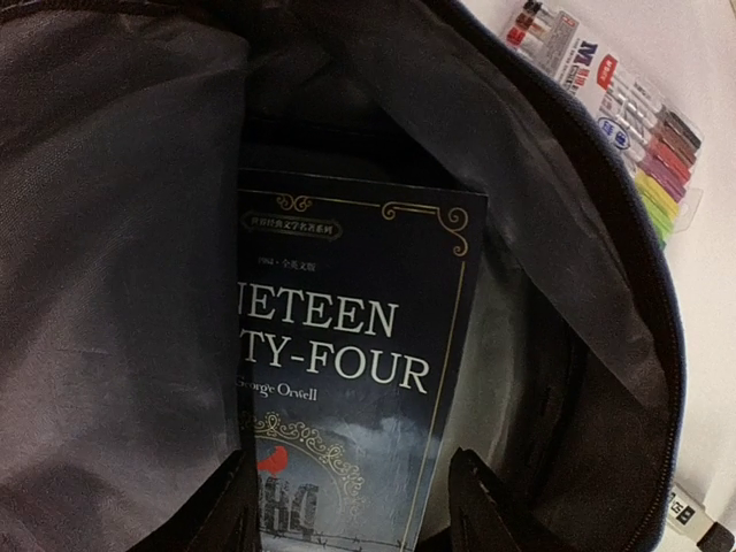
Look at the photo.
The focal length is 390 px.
**With a barrier placed midway between the dark-covered book at <357, 270> and the marker pack at <658, 143>, which side of it in the image, left or right, would the arm reach to grab the dark-covered book at <357, 270>?
Options: left | right**
left

**Would a leftward swipe starting at the dark-covered book at <357, 270>, as seen by the camera, head toward the marker pack at <658, 143>?
Options: no | yes**
no

